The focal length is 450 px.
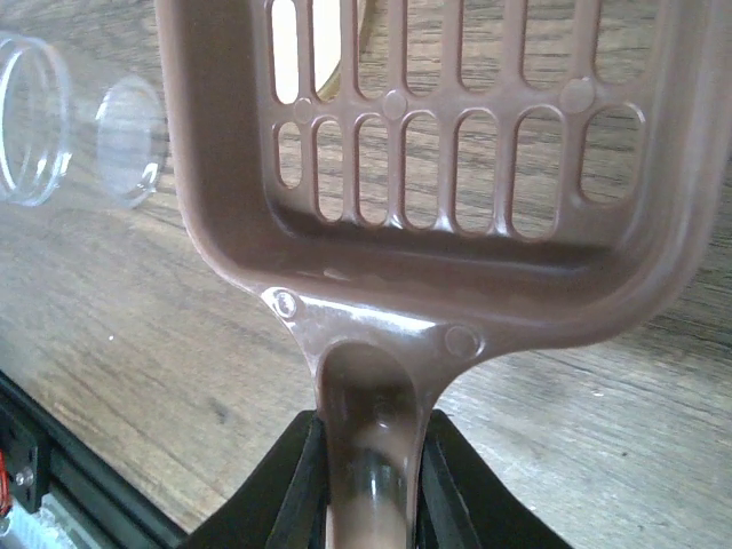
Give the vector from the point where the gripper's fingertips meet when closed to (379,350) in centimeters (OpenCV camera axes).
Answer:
(0.1, -2.1, -1.4)

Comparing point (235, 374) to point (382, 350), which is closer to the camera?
point (382, 350)

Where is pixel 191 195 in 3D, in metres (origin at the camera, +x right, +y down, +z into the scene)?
(-0.037, -0.017, 0.097)

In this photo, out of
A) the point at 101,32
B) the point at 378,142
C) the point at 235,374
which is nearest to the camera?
the point at 378,142

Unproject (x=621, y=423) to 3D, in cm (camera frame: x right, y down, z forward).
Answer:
(8.1, 4.7, 13.9)

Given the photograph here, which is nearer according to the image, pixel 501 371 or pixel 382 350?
pixel 382 350

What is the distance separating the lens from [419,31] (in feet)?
0.55

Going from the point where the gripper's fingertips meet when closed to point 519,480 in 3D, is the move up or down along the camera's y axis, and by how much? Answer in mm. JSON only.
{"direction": "down", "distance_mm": 39}

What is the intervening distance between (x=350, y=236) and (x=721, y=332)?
0.358 feet

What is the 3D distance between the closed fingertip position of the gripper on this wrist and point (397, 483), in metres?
0.01

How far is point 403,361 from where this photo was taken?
7.9 centimetres

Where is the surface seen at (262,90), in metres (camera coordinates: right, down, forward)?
(-0.023, -0.042, 0.103)

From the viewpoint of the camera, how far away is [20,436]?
35.8 centimetres

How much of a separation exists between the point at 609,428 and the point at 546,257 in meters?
0.09

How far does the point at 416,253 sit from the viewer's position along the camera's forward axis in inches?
3.77

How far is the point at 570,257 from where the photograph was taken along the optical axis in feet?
0.28

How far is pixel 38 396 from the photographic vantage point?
0.36 m

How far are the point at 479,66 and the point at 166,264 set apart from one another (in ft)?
0.65

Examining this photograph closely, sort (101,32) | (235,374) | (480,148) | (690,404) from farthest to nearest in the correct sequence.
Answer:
(101,32)
(235,374)
(480,148)
(690,404)

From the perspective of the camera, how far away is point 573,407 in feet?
0.48

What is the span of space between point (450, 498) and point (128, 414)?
0.950 ft

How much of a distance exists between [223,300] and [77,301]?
15.6 centimetres

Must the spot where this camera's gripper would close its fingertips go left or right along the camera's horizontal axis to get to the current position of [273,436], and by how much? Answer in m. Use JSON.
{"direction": "left", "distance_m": 0.046}

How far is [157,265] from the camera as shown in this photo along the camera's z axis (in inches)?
10.37

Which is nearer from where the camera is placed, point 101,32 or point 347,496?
point 347,496

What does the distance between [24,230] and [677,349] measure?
1.420 feet

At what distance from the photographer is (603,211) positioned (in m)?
0.08
